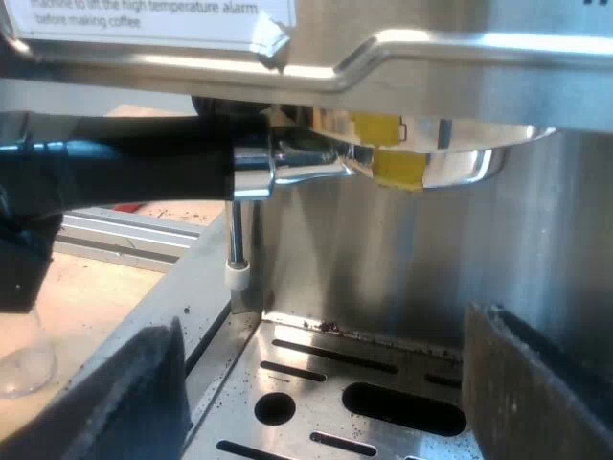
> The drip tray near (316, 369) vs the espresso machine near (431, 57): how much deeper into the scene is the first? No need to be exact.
18 cm
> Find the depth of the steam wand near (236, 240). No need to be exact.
30 cm
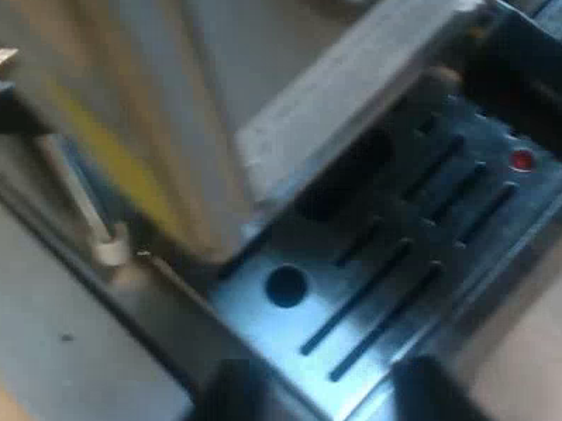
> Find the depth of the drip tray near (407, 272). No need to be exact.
35 cm
